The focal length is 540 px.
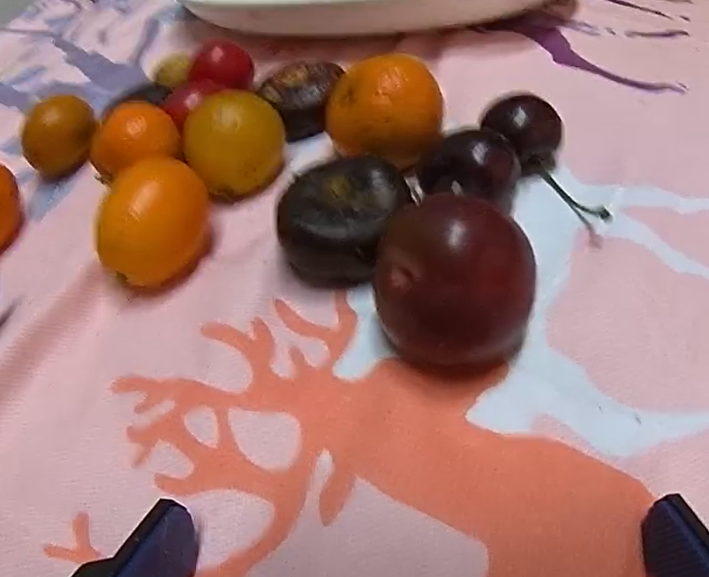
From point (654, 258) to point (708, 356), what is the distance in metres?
0.038

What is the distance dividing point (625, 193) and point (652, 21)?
19.0 centimetres

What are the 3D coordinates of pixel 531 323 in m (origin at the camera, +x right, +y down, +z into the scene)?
(0.047, 0.009, 0.139)

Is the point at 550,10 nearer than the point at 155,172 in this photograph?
No

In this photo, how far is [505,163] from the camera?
0.505ft

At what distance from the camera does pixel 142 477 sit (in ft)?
0.399

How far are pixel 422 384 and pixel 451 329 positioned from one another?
21 millimetres

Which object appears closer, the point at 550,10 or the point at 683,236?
the point at 683,236

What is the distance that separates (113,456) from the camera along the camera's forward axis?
12.7 cm

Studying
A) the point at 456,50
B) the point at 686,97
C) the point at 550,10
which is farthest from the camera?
the point at 550,10

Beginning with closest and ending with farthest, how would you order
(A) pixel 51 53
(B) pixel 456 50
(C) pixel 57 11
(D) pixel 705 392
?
(D) pixel 705 392 < (B) pixel 456 50 < (A) pixel 51 53 < (C) pixel 57 11

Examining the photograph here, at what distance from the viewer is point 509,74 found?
22.9 centimetres

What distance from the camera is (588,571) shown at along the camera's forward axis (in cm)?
9.5

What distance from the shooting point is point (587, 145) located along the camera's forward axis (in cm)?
19.0

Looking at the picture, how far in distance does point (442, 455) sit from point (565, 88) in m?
0.180

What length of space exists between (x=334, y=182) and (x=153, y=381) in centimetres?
7.5

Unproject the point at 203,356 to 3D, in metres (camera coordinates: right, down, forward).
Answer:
(-0.042, 0.018, 0.144)

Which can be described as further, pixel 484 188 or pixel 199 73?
pixel 199 73

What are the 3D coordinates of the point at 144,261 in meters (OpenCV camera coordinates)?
(-0.062, -0.009, 0.152)

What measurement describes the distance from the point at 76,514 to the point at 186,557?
0.037 meters

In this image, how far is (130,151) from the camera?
0.577ft

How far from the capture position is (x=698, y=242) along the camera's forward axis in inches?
5.95

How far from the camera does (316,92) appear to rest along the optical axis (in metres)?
0.198
